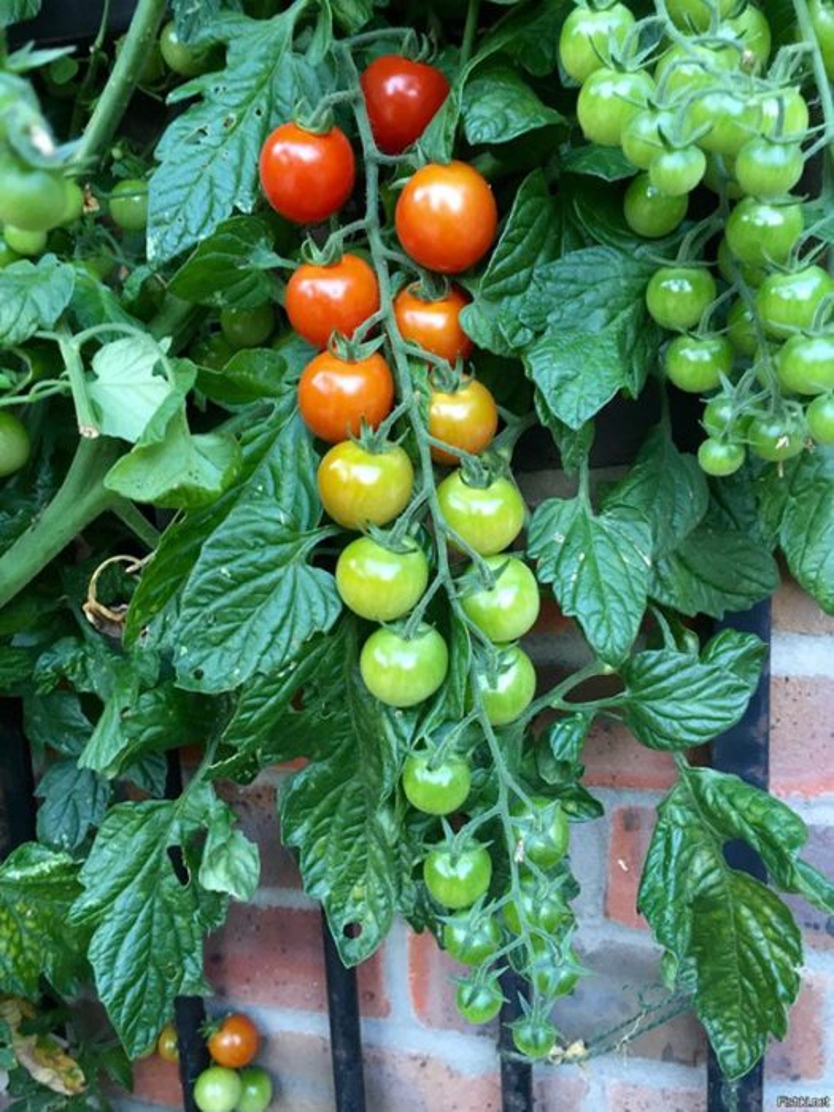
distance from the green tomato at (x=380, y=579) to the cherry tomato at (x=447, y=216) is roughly 0.115 m
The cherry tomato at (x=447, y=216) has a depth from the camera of 0.475 m.
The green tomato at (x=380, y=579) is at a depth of 0.460 m.
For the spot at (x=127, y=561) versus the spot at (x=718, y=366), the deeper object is the spot at (x=127, y=561).
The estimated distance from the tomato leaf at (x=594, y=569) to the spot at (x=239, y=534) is 0.113 m.
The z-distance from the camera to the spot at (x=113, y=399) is 0.507 m.
